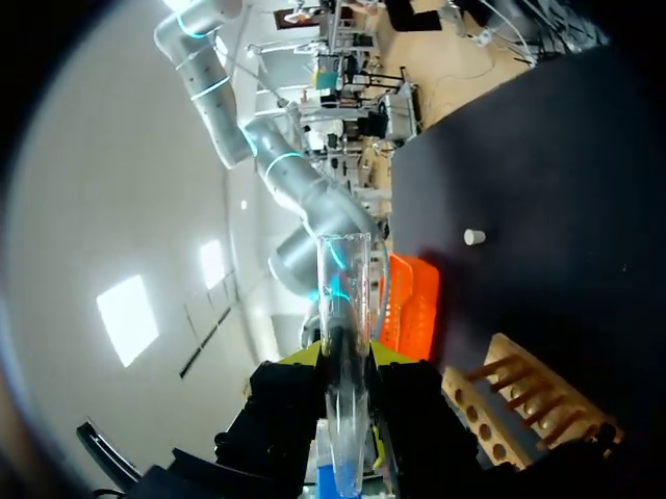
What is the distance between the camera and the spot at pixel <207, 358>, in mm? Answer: 2306 millimetres
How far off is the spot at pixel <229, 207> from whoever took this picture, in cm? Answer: 333.7 centimetres
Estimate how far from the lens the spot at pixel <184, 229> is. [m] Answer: 2.144 metres
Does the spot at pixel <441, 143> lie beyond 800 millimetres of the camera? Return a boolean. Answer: False
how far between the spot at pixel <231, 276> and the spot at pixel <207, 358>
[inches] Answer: 63.3 inches
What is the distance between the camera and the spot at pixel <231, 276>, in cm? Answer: 353.8 centimetres
